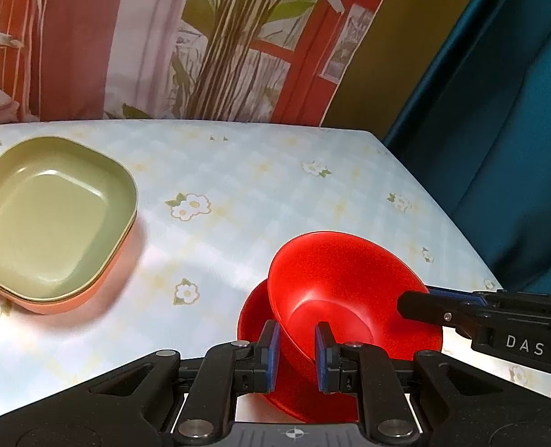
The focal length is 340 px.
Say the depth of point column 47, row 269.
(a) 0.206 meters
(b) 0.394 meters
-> a
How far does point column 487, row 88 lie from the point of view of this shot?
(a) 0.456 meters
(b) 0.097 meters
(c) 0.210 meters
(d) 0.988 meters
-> a
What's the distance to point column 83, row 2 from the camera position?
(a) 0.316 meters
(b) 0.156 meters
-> a
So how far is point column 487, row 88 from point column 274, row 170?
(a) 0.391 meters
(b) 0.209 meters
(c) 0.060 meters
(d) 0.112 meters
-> a
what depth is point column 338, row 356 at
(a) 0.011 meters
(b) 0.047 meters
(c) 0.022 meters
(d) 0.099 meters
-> d
